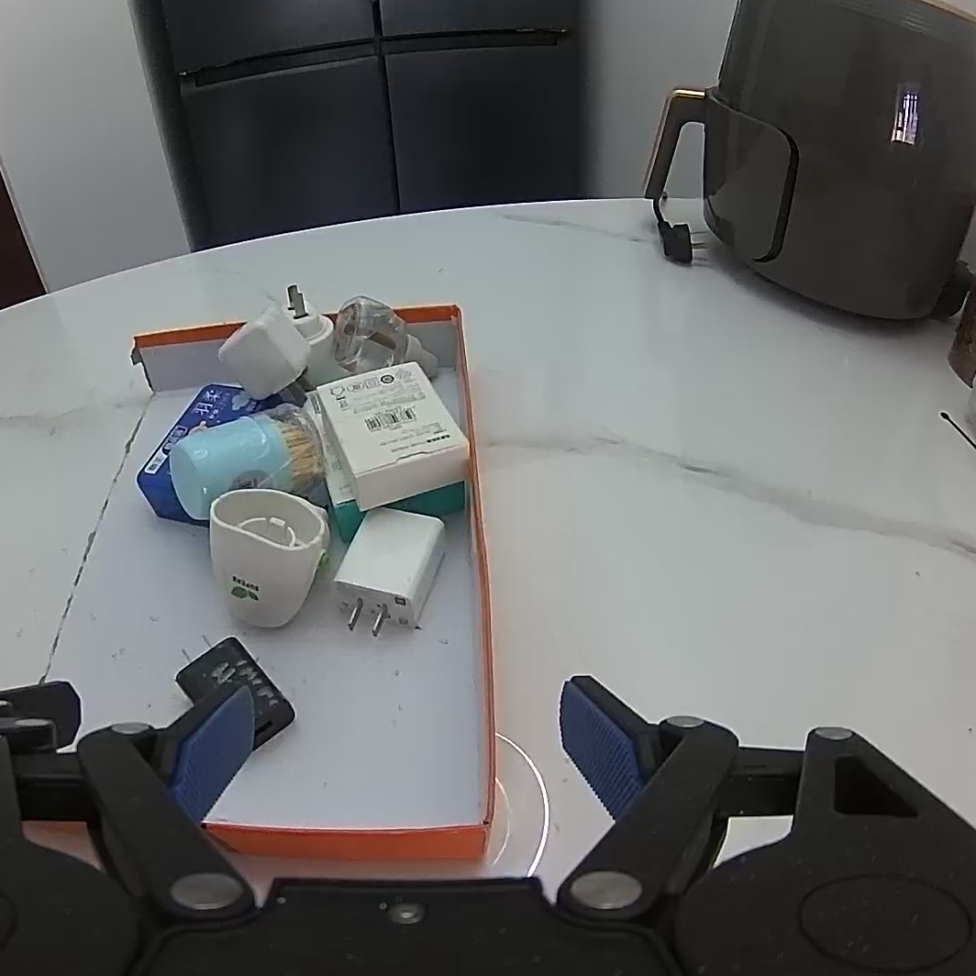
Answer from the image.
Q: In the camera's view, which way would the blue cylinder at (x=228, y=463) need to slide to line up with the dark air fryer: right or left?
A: Right
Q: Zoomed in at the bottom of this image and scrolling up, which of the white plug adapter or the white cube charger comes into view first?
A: The white plug adapter
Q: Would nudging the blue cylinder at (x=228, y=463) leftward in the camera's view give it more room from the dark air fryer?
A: Yes
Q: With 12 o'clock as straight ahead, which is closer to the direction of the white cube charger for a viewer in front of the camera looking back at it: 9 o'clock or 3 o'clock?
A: 3 o'clock
